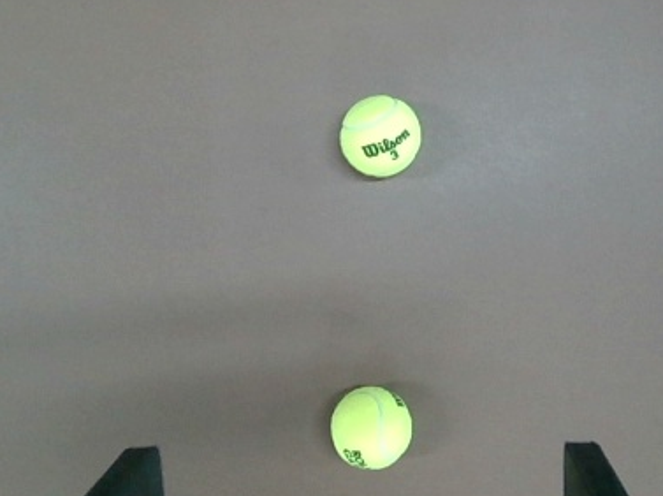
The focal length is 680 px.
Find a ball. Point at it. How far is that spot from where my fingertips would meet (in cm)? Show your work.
Where the fingertips would meet: at (364, 456), depth ≈ 16.4 cm
Ball: at (371, 424), depth ≈ 55.2 cm
Forward = object depth − fingertip depth = 55.2 − 16.4 = 38.8 cm
Right of the fingertips ≈ -1.9 cm
Down from the fingertips ≈ 11.6 cm
Total distance = √(forward² + right² + down²) = √(38.8² + (-1.9)² + 11.6²) = 40.5 cm
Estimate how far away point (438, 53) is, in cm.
60.6
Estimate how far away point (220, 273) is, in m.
0.60
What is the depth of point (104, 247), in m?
0.60
